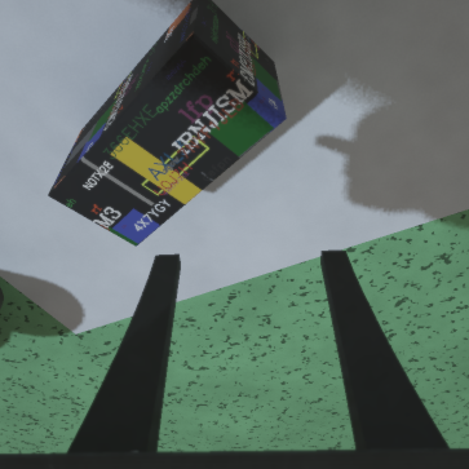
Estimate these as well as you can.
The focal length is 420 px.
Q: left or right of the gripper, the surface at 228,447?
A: left
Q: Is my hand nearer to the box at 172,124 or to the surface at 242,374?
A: box
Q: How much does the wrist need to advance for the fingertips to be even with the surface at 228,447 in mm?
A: 98
